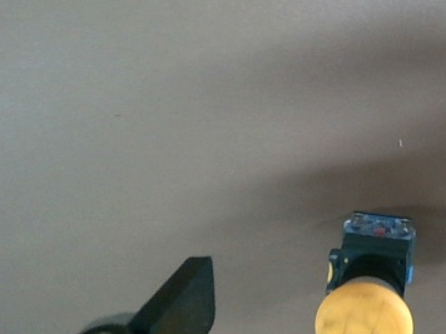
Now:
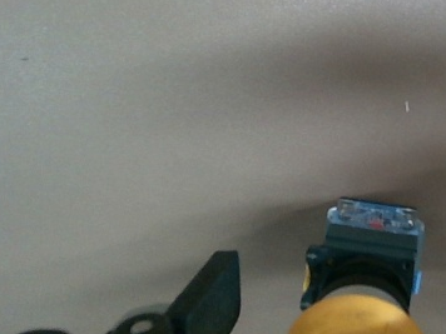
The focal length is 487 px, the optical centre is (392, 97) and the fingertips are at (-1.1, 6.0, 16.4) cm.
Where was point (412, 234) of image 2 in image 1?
[406, 239]
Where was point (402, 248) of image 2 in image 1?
[398, 249]
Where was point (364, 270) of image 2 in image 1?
[370, 265]
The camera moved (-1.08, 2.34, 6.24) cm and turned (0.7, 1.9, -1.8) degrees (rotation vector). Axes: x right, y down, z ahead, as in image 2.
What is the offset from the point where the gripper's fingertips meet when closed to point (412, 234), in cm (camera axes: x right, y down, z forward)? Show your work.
Same point in image 1: (406, 239)
Lens distortion: small
Without the rotation = (406, 239) rotated by (-0.7, -1.9, 1.8) degrees = (385, 246)
Shift in x = 385 - 412 = -27 px
Pixels from centre = 385 - 392 = -7 px
Depth = (focal length * move right - pixels from centre * move ahead) / shift = (487 * (-1.08) - (-7) * 6.24) / (-27) = (-525.96 - (-43.68)) / (-27) = -482.28 / (-27) = 17.9 cm
Right of the camera = (x - centre x) * depth / focal length = (412 - 392) * 17.9 / 487 = 0.7 cm
Down from the camera = (y - centre y) * depth / focal length = (234 - 97) * 17.9 / 487 = 5.0 cm
Offset = (right, down, depth) - fingertips = (0.7, 5.0, 17.9) - (-1.1, 6.0, 16.4) = (1.8, -1.0, 1.5) cm
Between the fingers? no
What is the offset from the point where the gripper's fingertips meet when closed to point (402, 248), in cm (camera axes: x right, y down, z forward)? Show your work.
Same point in image 1: (398, 249)
Lens distortion: small
Without the rotation = (398, 249) rotated by (-0.7, -1.9, 1.8) degrees = (377, 255)
Shift in x = 377 - 402 = -25 px
Pixels from centre = 377 - 392 = -15 px
Depth = (focal length * move right - pixels from centre * move ahead) / shift = (487 * (-1.08) - (-15) * 6.24) / (-25) = (-525.96 - (-93.6)) / (-25) = -432.36 / (-25) = 17.3 cm
Right of the camera = (x - centre x) * depth / focal length = (402 - 392) * 17.3 / 487 = 0.4 cm
Down from the camera = (y - centre y) * depth / focal length = (248 - 97) * 17.3 / 487 = 5.4 cm
Offset = (right, down, depth) - fingertips = (0.4, 5.4, 17.3) - (-1.1, 6.0, 16.4) = (1.5, -0.6, 0.9) cm
Between the fingers? maybe
